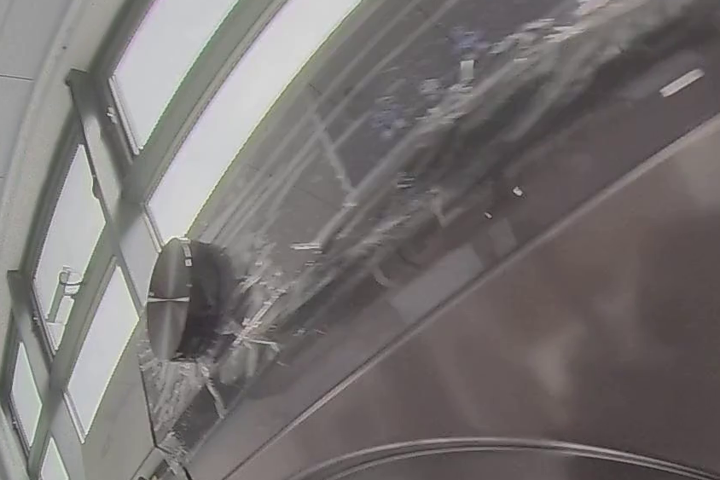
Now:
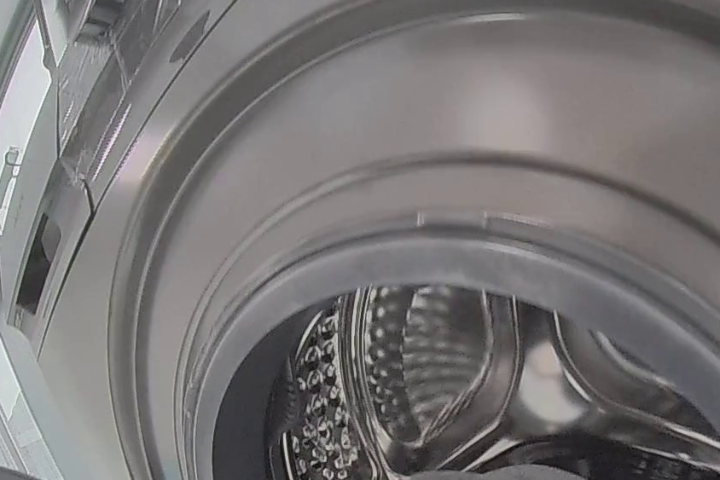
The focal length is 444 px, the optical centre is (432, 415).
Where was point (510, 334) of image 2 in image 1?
out of view
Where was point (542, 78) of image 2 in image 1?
out of view
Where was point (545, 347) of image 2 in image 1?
out of view
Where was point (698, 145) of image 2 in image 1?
out of view
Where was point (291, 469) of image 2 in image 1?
out of view
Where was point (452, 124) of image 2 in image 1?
out of view
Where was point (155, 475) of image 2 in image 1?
out of view
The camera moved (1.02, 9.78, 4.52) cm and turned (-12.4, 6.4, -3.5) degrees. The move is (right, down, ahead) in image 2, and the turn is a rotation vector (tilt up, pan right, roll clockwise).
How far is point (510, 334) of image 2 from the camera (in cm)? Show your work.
Same point in image 1: out of view, so can't triangulate
Estimated depth ≈ 42.5 cm
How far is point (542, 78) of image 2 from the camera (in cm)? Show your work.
Same point in image 1: out of view, so can't triangulate
Estimated depth ≈ 10.3 cm
